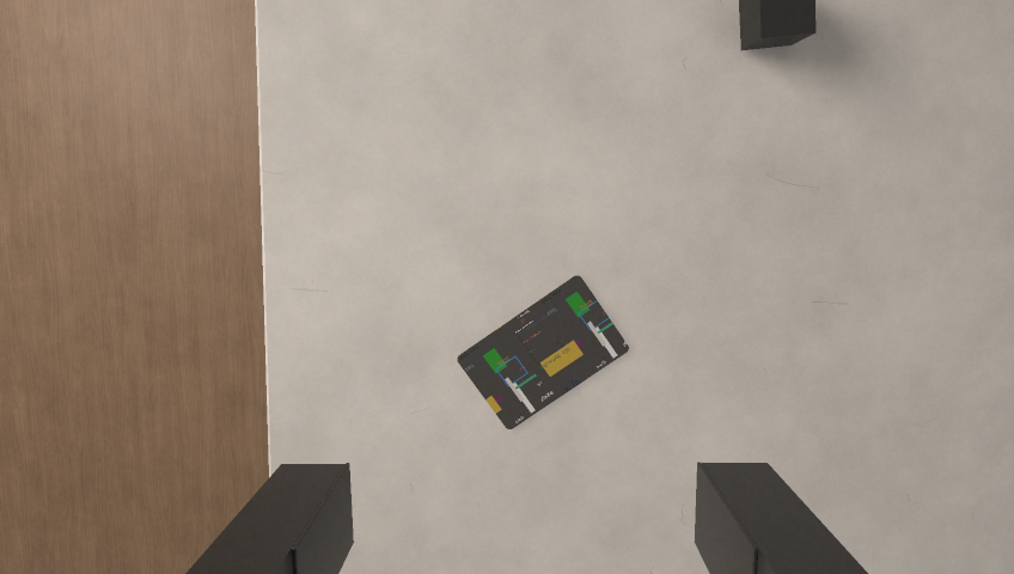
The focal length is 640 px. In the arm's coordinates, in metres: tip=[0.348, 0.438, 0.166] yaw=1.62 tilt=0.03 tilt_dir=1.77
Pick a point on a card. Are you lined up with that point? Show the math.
Card: pixel (543, 353)
Spot straight below the gripper: (509, 300)
Offset right in the image ≈ 0.019 m
Offset up in the image ≈ -0.031 m
Image right, in the arm's axes = (cos(yaw), sin(yaw)) = (cos(1.62), sin(1.62)) = (-0.049, 0.999)
Image up, in the arm's axes = (-sin(yaw), cos(yaw)) = (-0.999, -0.049)
Move = offset right × image right + offset up × image up = 0.019 × (-0.049, 0.999) + (-0.031) × (-0.999, -0.049) = (0.030, 0.020) m
New position = tip + move = (0.348, 0.438) + (0.030, 0.020) = (0.378, 0.458) m
Distance to move = √(0.030² + 0.020²) = 0.036 m
Lined up (within 0.02 m)? 0.036 ≥ 0.02, so no
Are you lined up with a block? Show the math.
Block: pixel (775, 23)
Spot straight below the gripper: (509, 300)
Offset right in the image ≈ 0.133 m
Offset up in the image ≈ 0.143 m
Image right, in the arm's axes = (cos(yaw), sin(yaw)) = (cos(1.62), sin(1.62)) = (-0.049, 0.999)
Image up, in the arm's axes = (-sin(yaw), cos(yaw)) = (-0.999, -0.049)
Move = offset right × image right + offset up × image up = 0.133 × (-0.049, 0.999) + 0.143 × (-0.999, -0.049) = (-0.149, 0.126) m
New position = tip + move = (0.348, 0.438) + (-0.149, 0.126) = (0.199, 0.564) m
Distance to move = √((-0.149)² + 0.126²) = 0.195 m
Lined up (within 0.02 m)? 0.195 ≥ 0.02, so no
